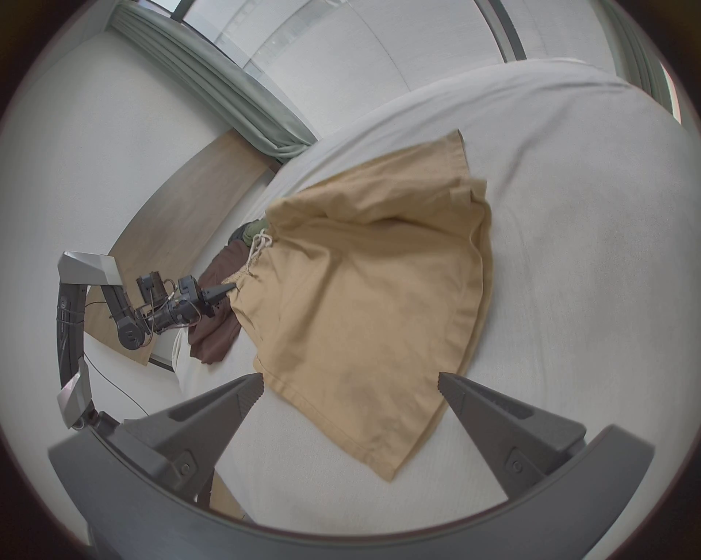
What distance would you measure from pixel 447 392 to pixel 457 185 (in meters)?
0.15

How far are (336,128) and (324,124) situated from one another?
0.290 feet

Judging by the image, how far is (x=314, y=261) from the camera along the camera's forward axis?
10.25 inches

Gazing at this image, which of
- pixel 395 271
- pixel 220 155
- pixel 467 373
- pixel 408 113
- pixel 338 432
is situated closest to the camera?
pixel 467 373

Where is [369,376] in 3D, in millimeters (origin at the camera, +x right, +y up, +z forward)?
(16, -79, 145)

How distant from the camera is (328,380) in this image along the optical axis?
165 millimetres

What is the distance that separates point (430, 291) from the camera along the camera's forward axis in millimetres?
153

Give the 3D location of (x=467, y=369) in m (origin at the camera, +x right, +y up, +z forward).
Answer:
(0.078, -0.060, 0.107)

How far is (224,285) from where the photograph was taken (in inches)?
14.69

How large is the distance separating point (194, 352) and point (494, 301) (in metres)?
0.55

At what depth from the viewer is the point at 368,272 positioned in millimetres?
208

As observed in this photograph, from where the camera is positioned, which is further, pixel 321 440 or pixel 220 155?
pixel 220 155

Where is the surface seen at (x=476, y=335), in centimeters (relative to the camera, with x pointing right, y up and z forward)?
(8.8, -3.9, 11.4)

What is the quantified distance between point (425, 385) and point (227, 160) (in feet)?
4.65

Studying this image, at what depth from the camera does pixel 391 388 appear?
129 mm

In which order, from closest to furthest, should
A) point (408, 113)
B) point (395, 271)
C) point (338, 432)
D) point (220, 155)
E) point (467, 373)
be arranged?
point (467, 373), point (338, 432), point (395, 271), point (408, 113), point (220, 155)

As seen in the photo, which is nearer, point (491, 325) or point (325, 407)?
point (491, 325)

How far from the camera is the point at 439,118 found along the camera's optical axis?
31.0 cm

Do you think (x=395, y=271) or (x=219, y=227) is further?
(x=219, y=227)

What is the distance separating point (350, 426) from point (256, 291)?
301 mm

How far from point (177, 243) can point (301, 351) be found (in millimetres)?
980

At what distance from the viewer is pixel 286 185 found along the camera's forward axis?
73.7 centimetres

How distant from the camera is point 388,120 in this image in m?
0.48
